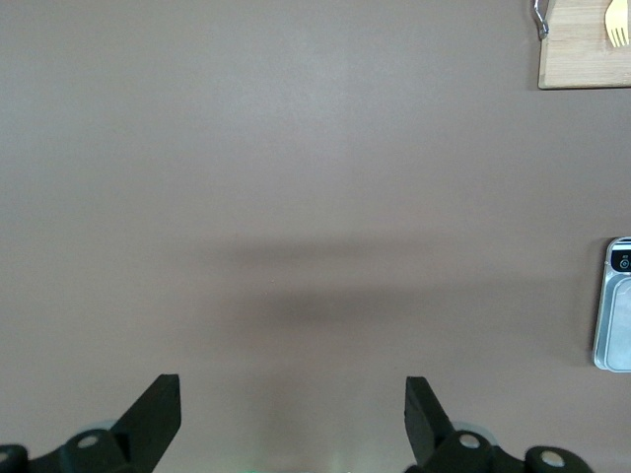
Query: What distance is point (23, 435) from the camera at? Measure in cm. Reply in plain English.
Result: I'd say 62.1 centimetres.
Query: How far is point (380, 93) located from point (402, 116)? Measure in cm. Reply in plain English.
Result: roughly 4.3 centimetres
Query: Which is nearer to the camera, would you say: point (402, 116) or point (272, 363)? Reply in plain English.
Result: Point (402, 116) is nearer the lens.
Query: Camera-to-point (369, 265) range? Measure in cm. Reply in plain English.
Result: Its depth is about 55.2 centimetres.
Query: Distance of point (531, 70) from the lens? Measure in cm. Reply in plain English.
Result: Point (531, 70) sits about 49.1 centimetres away.
Query: What's the camera depth reading for point (289, 456)? Measure in cm. Reply in plain English.
Result: About 62.5 centimetres.
Query: In three-dimensional space, how far apart are point (531, 70) and point (23, 435)? Measure in cm. Reply in plain English.
Result: roughly 94.0 centimetres
Query: I'd like the distance from the camera to point (380, 93). Measure in cm. Reply in plain English.
Result: About 50.0 centimetres.
